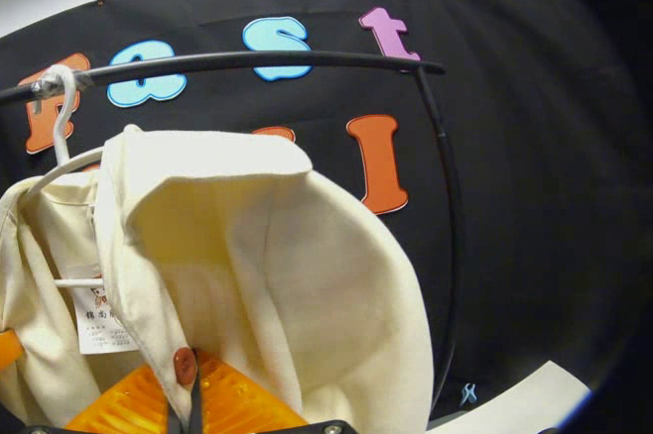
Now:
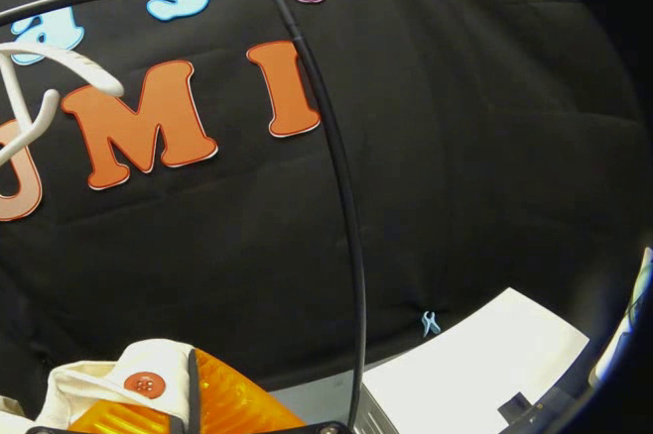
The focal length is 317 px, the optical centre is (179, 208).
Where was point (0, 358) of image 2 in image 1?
hidden
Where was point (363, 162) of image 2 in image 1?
[441, 242]
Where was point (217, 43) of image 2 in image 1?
[318, 109]
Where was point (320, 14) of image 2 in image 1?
[414, 87]
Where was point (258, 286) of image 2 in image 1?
hidden
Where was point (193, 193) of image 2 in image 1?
hidden
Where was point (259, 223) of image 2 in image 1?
hidden
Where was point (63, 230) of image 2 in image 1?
hidden
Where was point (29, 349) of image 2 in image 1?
hidden
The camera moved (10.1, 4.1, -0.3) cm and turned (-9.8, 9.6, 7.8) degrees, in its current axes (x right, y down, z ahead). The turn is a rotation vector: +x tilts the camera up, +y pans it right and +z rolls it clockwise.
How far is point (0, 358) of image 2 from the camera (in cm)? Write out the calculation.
Match in image 1: hidden, so can't triangulate
Depth by eye ~ 84.5 cm
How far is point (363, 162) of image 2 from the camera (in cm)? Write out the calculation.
Match in image 1: (441, 242)
Lens distortion: too large to triangulate
Depth by eye ~ 83.7 cm
